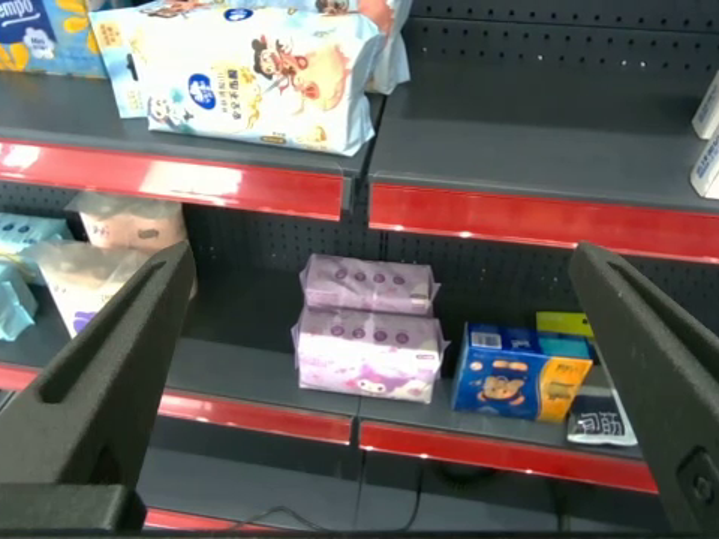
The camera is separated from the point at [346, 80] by 401 mm.
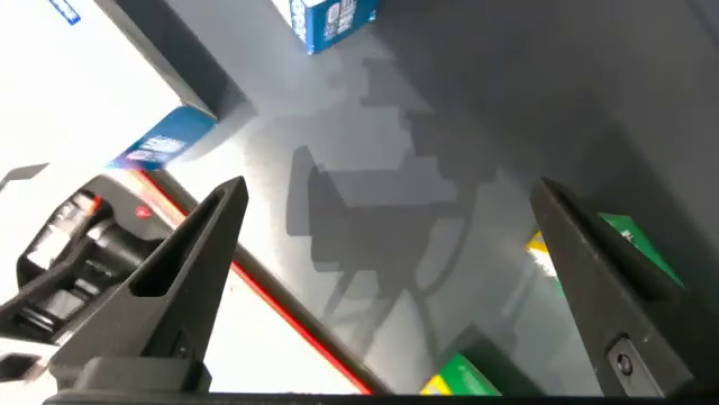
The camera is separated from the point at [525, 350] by 221 mm.
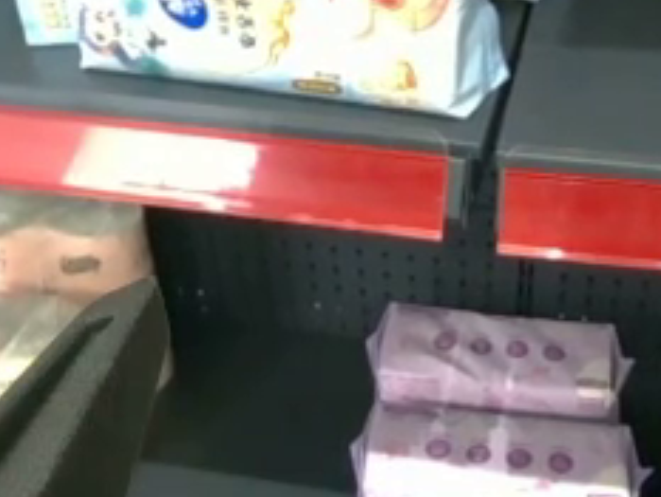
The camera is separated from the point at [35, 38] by 519 mm.
